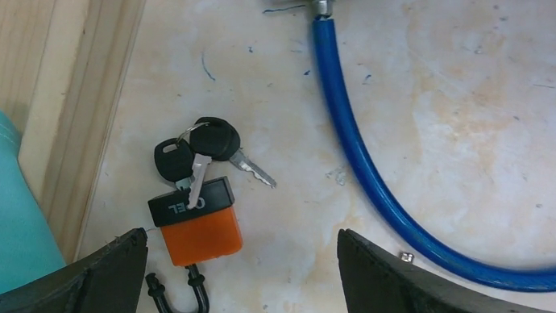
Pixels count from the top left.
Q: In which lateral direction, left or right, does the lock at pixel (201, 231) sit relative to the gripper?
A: Left.
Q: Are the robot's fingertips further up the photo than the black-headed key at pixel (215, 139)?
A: No.
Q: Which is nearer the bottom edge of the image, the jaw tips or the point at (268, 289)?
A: The point at (268, 289).
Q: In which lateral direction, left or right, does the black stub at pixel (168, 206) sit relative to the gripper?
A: Left.
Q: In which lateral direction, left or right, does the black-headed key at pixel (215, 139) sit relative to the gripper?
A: Left.
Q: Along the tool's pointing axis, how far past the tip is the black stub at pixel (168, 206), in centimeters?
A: 3.5 centimeters.
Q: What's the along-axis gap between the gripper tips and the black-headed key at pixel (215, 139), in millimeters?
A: 65 millimeters.
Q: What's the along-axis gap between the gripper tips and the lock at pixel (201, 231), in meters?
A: 0.026 meters.
